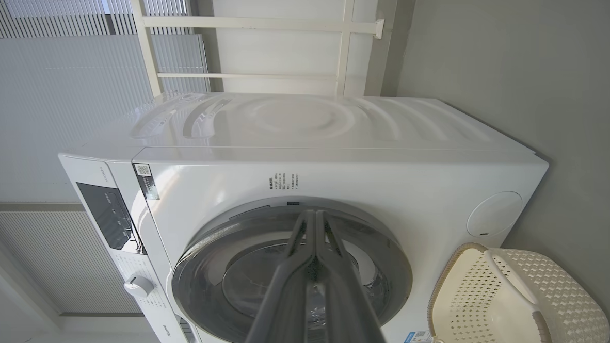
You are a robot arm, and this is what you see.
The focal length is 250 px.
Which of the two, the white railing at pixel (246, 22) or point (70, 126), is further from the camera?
point (70, 126)
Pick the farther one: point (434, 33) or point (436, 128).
point (434, 33)
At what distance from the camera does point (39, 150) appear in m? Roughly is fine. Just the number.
1.19
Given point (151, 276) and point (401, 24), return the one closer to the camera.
point (151, 276)
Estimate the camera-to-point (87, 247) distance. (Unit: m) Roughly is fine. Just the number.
1.45
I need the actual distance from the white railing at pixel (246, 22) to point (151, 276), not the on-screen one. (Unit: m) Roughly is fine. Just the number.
0.91
